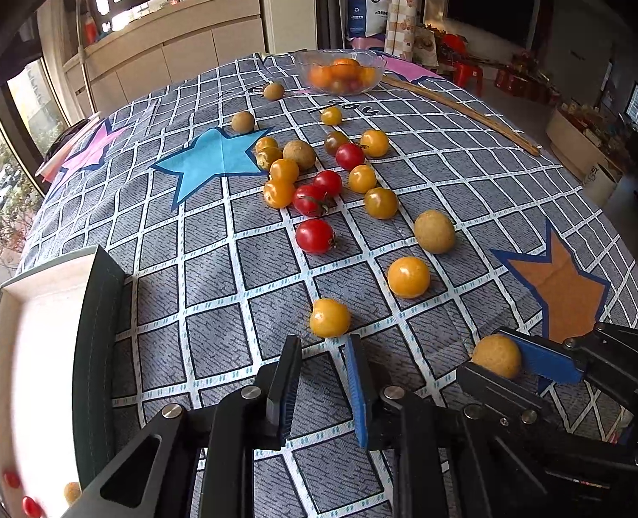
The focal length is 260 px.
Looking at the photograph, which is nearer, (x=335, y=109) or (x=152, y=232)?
(x=152, y=232)

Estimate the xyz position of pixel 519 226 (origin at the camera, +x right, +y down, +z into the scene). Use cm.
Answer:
(16.8, -3.1, 17.2)

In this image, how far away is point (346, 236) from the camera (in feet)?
0.549

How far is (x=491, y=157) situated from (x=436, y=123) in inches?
3.04

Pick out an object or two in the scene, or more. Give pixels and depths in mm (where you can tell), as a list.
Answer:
- dark-sided box (102,358)
- yellow tomato (329,318): 120 mm

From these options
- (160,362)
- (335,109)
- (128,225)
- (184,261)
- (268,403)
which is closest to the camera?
(268,403)

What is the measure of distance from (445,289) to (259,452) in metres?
0.136

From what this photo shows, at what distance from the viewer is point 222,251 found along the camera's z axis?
0.163 m

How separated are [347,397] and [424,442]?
0.066 m

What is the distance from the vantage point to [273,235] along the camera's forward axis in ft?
0.558

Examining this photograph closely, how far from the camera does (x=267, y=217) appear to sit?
17.9cm

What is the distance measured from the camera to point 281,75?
0.376 meters

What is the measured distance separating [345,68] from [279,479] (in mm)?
393

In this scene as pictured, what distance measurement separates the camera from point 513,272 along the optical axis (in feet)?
0.486

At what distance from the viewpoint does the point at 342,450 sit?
0.324 ft

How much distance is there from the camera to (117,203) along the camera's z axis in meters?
0.200

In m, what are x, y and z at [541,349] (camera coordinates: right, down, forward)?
(0.110, 0.042, 0.088)

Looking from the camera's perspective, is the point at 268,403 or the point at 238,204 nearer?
the point at 268,403
